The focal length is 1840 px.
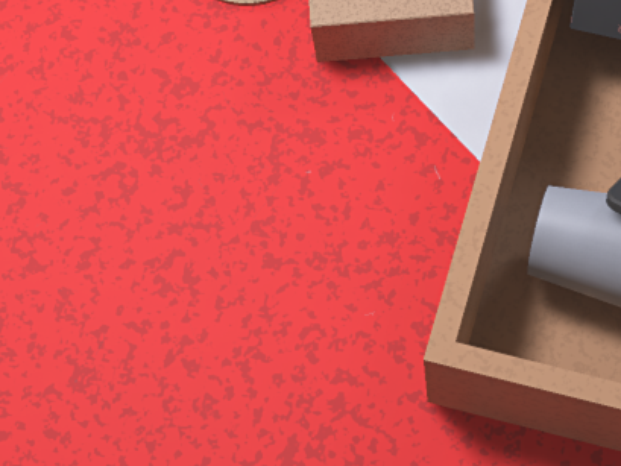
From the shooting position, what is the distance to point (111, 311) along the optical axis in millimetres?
1096

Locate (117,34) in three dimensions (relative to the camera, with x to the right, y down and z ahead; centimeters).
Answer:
(-12.1, -12.5, 116.9)

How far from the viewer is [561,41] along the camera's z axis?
3.726 feet

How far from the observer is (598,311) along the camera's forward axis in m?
1.065

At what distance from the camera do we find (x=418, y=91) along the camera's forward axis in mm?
1134

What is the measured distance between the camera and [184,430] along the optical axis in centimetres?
106.3

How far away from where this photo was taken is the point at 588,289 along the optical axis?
102.8 centimetres

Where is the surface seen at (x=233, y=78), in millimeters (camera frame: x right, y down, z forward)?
(-48, -96, 1150)

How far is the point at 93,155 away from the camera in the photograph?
3.731ft

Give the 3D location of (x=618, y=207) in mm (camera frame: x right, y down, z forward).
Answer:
(168, -14, 1004)

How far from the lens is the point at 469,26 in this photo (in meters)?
1.115

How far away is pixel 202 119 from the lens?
3.742 ft
